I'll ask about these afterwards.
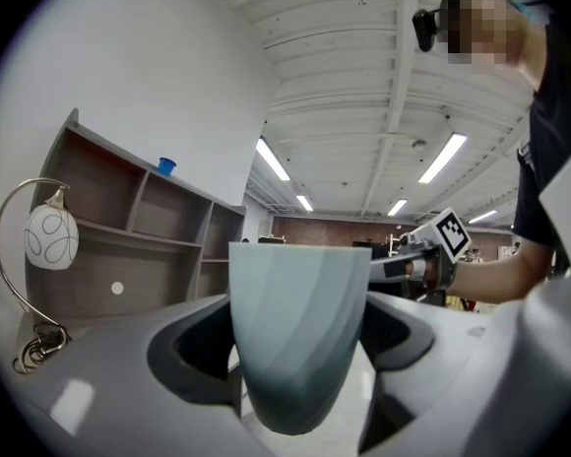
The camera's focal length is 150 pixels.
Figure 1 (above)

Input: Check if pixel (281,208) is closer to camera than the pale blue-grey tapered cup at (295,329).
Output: No.
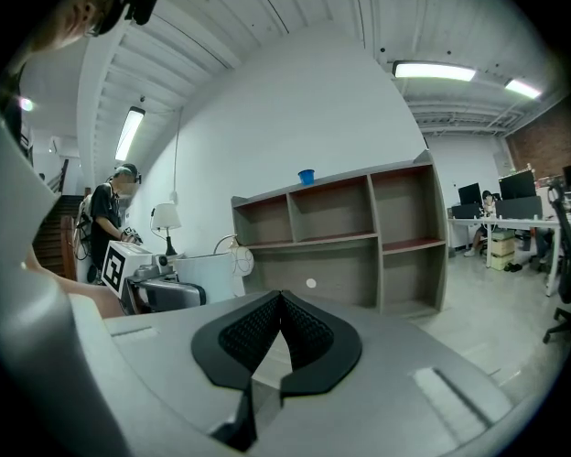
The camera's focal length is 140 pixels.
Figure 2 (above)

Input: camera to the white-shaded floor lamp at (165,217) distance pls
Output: About 0.78 metres.
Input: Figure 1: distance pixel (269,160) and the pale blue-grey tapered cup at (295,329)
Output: About 2.46 metres.
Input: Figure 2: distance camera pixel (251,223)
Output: About 0.78 metres.
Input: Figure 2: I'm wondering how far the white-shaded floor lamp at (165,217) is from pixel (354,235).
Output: About 1.13 metres.
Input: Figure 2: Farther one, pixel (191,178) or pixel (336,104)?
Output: Pixel (191,178).
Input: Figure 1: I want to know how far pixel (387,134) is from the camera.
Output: About 1.44 metres.
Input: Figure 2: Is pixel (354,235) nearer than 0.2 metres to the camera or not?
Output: No.
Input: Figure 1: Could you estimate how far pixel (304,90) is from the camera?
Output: About 1.37 metres.
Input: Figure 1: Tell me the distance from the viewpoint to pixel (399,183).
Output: About 2.85 metres.
